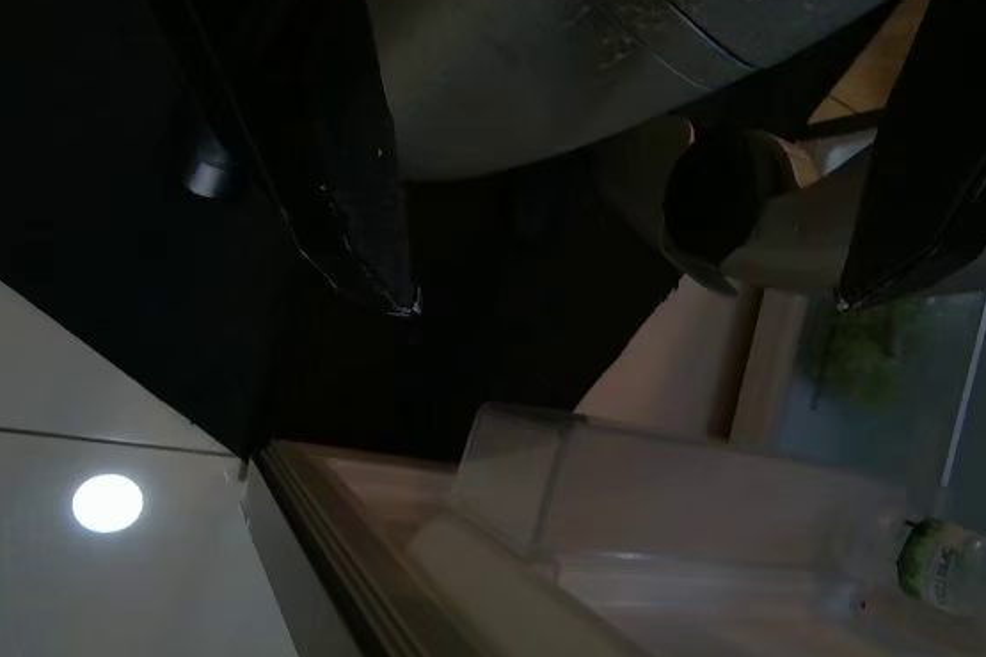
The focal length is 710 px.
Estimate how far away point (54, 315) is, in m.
0.583
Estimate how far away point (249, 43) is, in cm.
6.6
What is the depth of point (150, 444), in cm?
65.4
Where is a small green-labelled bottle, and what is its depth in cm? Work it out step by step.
Location: (946, 562)
Edge pixels: (932, 606), (959, 525)
Size in pixels = √((959 − 932)² + (606 − 525)²) = 85 px
Actual size ≈ 5.7 cm
Depth = focal length × actual size / size in pixels = 710 × 5.7 / 85 = 47.6 cm
